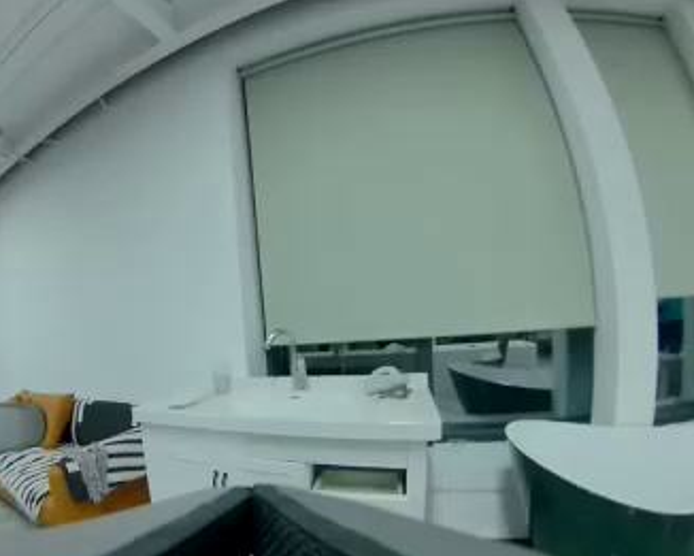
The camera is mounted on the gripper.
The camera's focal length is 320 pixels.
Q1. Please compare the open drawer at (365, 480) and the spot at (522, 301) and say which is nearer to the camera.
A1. The open drawer at (365, 480) is closer.

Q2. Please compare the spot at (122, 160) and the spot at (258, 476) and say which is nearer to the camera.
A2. The spot at (258, 476) is closer.

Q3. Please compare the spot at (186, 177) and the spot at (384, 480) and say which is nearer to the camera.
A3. The spot at (384, 480) is closer.

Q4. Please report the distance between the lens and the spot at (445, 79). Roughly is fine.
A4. Close to 156cm.

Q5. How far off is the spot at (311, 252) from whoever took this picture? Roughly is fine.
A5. Looks like 157cm.

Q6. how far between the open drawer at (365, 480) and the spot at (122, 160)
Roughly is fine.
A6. Around 210cm, point to point.

